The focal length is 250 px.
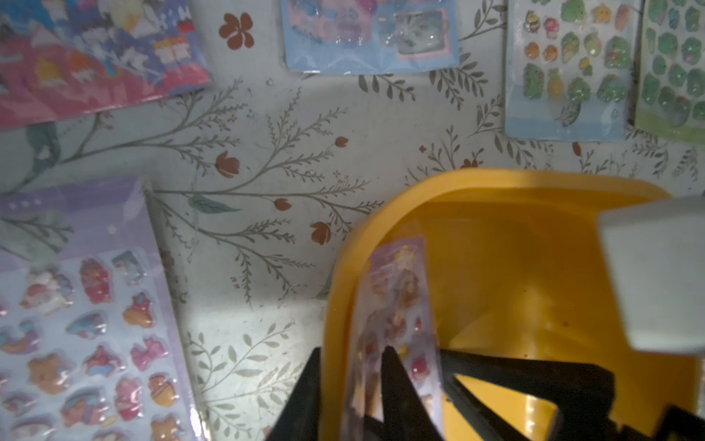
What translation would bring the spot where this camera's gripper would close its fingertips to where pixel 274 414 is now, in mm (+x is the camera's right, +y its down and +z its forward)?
(-42, 47, 38)

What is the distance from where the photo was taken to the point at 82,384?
11.3cm

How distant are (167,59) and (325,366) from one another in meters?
0.137

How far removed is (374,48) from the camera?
13.2 centimetres

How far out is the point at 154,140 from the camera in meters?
0.114

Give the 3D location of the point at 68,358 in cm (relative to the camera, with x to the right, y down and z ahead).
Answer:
(-12.8, 5.8, 11.1)

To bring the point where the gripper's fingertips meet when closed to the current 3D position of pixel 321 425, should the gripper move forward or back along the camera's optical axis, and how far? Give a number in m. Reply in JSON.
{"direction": "back", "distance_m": 0.023}

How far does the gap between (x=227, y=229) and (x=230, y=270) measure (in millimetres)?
19

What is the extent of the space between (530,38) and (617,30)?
0.073m

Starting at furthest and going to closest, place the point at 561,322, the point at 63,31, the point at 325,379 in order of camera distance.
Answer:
1. the point at 561,322
2. the point at 63,31
3. the point at 325,379

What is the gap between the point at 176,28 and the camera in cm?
11.1

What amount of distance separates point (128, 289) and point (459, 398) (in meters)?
0.170

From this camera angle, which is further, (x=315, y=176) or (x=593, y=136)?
(x=593, y=136)

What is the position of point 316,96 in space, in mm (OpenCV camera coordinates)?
(-19, -60, 128)

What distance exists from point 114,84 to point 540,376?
0.217 metres

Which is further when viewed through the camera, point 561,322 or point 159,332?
point 561,322

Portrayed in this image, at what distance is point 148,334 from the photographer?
0.115 meters

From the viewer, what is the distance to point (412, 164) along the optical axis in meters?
0.142

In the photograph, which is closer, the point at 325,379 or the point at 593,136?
the point at 325,379

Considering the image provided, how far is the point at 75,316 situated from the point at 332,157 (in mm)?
137

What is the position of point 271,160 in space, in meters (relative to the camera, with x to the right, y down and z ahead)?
(-0.041, -0.028, 0.125)

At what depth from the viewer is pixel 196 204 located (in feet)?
0.390

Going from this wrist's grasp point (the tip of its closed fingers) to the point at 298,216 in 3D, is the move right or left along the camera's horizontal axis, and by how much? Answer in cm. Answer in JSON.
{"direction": "left", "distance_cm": 2.8}

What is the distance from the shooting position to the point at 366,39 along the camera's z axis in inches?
5.14

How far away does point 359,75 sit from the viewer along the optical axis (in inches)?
5.19

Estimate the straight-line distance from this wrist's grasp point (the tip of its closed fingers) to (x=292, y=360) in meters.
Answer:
0.054

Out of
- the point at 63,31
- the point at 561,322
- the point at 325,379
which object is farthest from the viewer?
the point at 561,322
